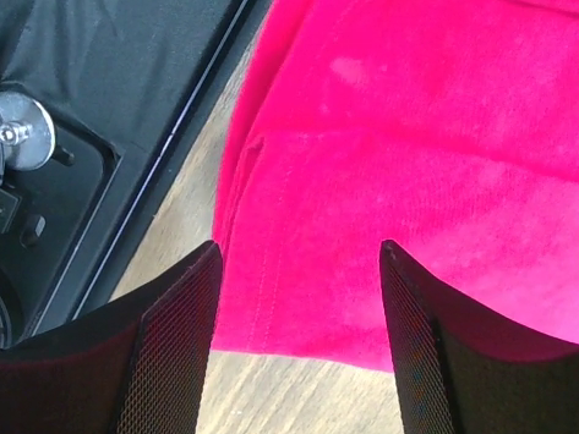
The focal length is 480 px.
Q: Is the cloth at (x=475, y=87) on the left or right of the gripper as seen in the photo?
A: right
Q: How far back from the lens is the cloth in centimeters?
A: 17.3 cm
